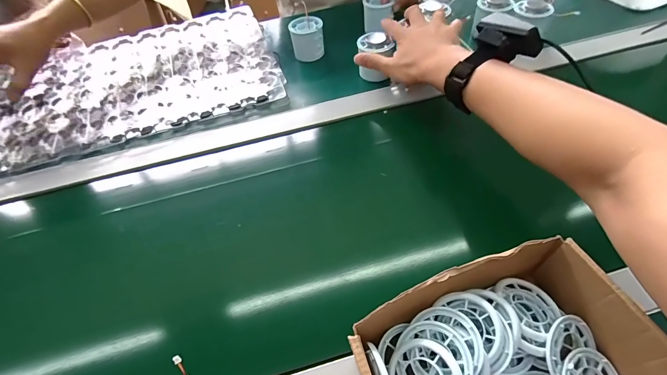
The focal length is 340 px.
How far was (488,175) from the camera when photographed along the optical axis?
48.1cm

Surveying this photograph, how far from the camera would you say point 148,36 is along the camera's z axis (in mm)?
647

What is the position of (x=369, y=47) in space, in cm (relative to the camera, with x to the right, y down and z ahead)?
(5.3, -20.5, 51.1)

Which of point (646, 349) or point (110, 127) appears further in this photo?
point (110, 127)

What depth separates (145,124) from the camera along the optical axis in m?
0.497

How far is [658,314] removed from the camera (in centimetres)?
22.7

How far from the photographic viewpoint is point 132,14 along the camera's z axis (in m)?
1.080

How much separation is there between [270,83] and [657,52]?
0.703m

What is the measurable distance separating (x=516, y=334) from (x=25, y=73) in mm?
679

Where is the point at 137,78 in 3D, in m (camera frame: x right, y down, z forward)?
(-0.324, -0.179, 0.571)

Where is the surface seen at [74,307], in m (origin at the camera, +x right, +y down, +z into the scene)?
(-1.063, 0.491, 1.396)

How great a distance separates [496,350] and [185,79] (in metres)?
0.550

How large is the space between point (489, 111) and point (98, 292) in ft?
5.316

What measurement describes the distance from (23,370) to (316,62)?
1464 mm

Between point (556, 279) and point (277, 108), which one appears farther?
point (277, 108)

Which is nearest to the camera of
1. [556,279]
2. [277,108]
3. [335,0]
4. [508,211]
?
[556,279]

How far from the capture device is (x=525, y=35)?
344mm

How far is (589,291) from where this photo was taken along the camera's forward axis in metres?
0.266

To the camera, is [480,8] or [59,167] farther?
[480,8]

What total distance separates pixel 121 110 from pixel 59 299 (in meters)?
1.234

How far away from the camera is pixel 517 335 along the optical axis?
26.5 cm

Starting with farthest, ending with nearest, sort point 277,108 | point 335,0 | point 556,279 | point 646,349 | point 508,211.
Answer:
point 335,0 → point 277,108 → point 508,211 → point 556,279 → point 646,349

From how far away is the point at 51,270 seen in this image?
48.95 inches
